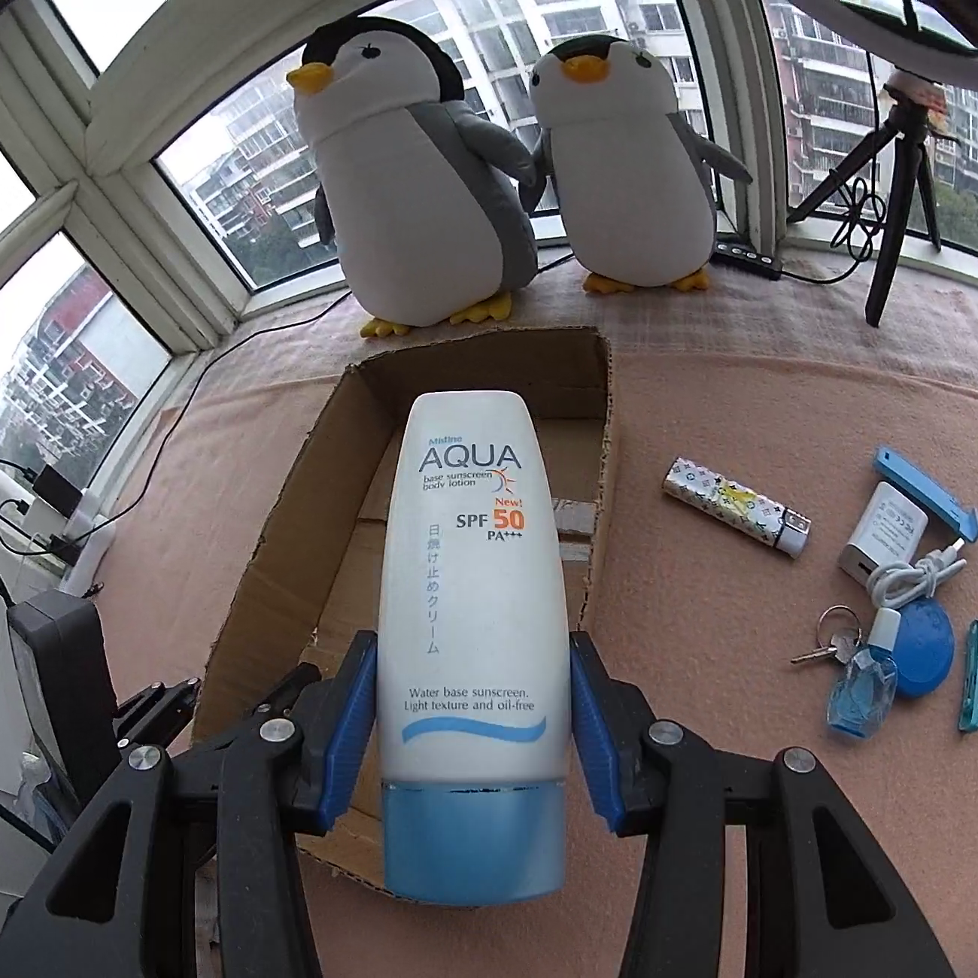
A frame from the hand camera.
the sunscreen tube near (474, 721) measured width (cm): 4
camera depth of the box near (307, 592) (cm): 26
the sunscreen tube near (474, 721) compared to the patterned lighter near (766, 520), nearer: sunscreen tube
